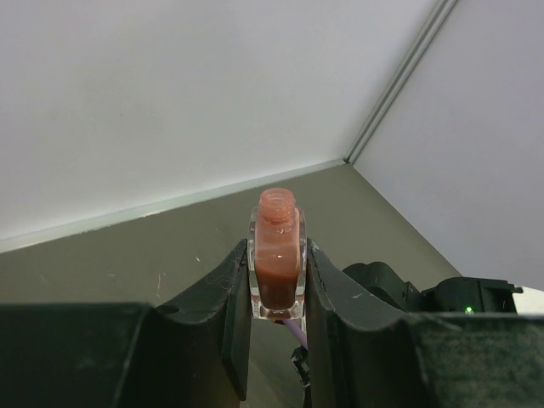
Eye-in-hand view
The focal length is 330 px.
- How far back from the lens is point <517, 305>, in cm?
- It's roughly 30 cm from the lens.
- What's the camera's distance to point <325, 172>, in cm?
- Maybe 89 cm.
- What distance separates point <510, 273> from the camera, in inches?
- About 29 in from the camera.
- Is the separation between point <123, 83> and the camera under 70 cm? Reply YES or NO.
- YES
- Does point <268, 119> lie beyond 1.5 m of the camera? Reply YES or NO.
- NO
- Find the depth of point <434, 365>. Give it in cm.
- 3 cm.
